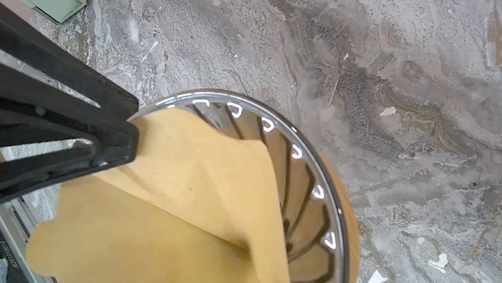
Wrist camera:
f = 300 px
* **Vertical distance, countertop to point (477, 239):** 0 millimetres
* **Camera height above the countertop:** 272 millimetres
